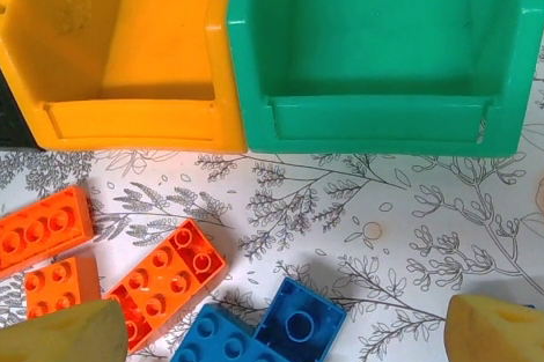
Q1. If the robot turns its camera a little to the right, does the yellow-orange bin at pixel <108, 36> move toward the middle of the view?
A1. no

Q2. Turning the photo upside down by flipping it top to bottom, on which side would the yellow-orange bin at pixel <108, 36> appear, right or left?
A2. left

